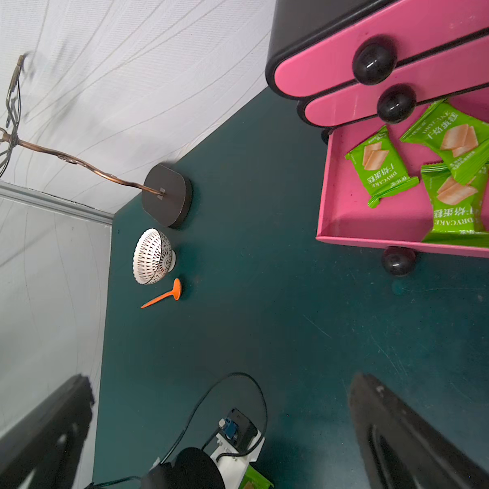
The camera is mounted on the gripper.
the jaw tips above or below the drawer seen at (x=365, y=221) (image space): below
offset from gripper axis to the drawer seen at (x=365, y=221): 18.0cm right / 4.2cm down
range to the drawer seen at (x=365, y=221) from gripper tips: 30.6cm
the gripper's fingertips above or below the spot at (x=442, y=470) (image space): above
